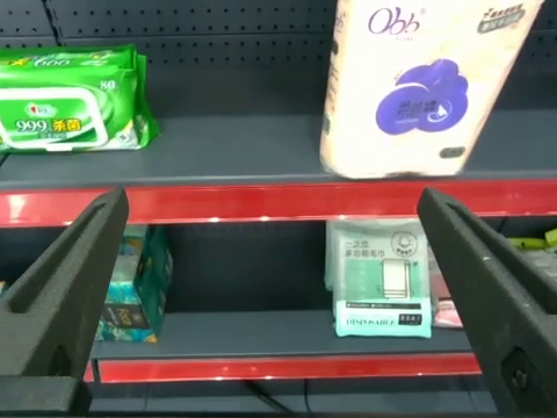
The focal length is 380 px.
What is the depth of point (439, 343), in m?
0.688
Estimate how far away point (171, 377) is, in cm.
66.5
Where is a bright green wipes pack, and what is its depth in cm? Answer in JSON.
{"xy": [44, 99], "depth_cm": 38.2}
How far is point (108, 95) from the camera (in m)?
0.387
